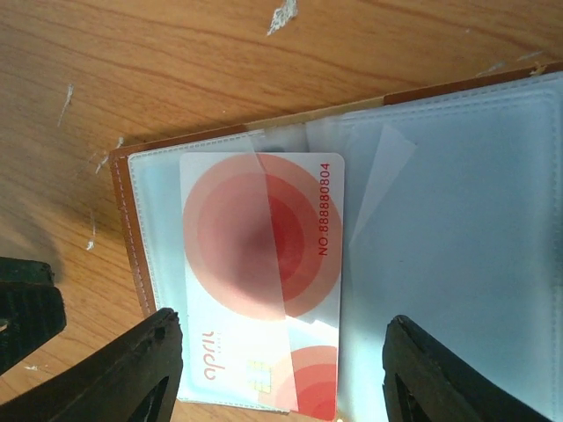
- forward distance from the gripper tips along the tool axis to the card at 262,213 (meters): 0.021
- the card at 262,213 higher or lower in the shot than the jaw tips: higher
